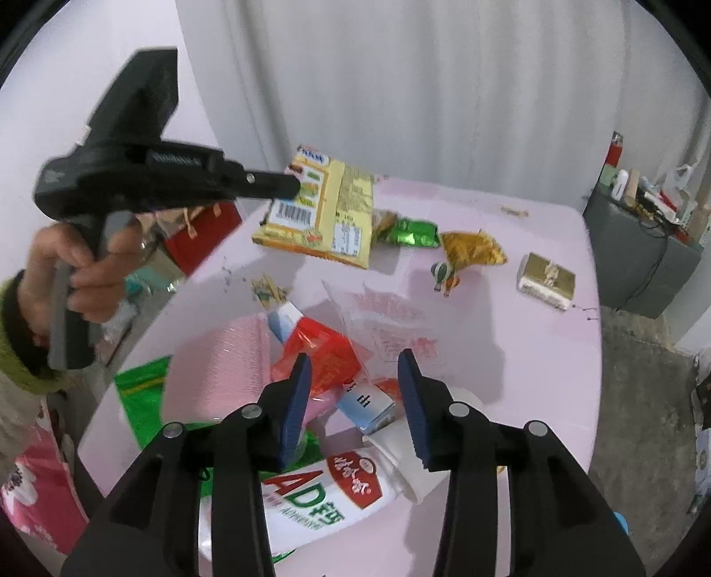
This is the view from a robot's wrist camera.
Kindly provide the distance between the golden wrapper @ x=472, y=249 and the pink foam sheet @ x=221, y=369.

The distance of the golden wrapper @ x=472, y=249 from the pink foam sheet @ x=221, y=369 is about 29.5 centimetres.

Which is nearer to the camera, would you say: the pink foam sheet @ x=221, y=369 or the white milk bottle @ x=320, y=496?

Between the pink foam sheet @ x=221, y=369 and the white milk bottle @ x=320, y=496, the one closer to the camera is the white milk bottle.

camera to the green bag @ x=142, y=399 distance pls

Looking through the camera, the green bag @ x=142, y=399 is about 18.3 centimetres away.

i need the depth for the spot at pixel x=293, y=215

The picture puts the spot at pixel x=293, y=215 at a depth of 18.7 centimetres.

Pick the farther one: the red wrapper @ x=325, y=350 or the spot at pixel x=484, y=365.

Between the red wrapper @ x=325, y=350 and the spot at pixel x=484, y=365, the object deeper in the scene is the spot at pixel x=484, y=365.

How far does the camera sit from the gold box @ x=546, y=279?

The camera depth at the gold box @ x=546, y=279 is 26.3 centimetres.

Find the depth of the golden wrapper @ x=472, y=249.

Looking through the camera, the golden wrapper @ x=472, y=249 is about 30.8 centimetres away.

